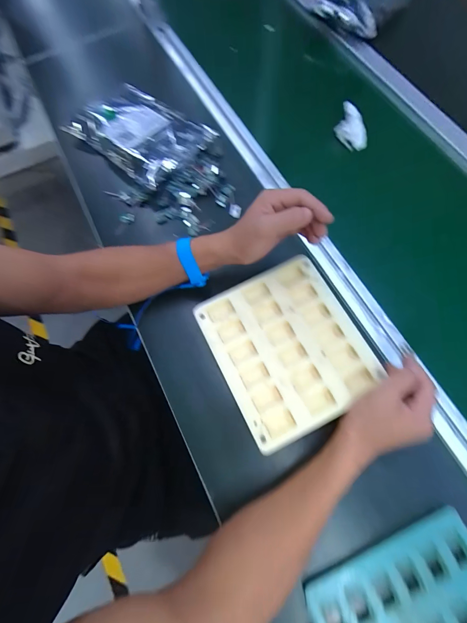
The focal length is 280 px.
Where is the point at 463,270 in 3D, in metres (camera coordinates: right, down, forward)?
(0.623, -0.111, 0.760)

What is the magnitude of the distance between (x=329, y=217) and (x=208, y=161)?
303 mm

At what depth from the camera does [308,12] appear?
63.6 centimetres

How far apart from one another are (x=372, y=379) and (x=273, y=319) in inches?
5.53

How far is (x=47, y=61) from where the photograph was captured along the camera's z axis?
718 millimetres

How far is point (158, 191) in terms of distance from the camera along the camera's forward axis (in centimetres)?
50.5

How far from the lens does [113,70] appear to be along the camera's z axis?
1010mm

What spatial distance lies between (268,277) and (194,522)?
1.306 feet

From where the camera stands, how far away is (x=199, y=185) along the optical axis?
19.60 inches

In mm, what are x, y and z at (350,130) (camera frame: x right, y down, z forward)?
(221, -342, 532)

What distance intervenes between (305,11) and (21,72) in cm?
70.7

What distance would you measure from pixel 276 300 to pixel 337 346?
0.097 m

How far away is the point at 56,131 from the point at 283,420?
664 millimetres

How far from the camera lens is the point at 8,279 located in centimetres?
31.1

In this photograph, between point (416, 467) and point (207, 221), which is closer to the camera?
point (416, 467)

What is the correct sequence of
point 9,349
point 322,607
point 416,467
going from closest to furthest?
point 9,349, point 322,607, point 416,467

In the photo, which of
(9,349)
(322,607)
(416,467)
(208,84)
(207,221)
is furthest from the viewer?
(208,84)

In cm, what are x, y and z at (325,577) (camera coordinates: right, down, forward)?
(10.3, 30.0, 31.6)

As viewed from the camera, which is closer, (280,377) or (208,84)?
(280,377)

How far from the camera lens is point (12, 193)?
53.62 inches

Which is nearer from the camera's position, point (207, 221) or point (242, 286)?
point (242, 286)

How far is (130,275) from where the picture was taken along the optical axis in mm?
378

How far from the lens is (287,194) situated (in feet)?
1.063
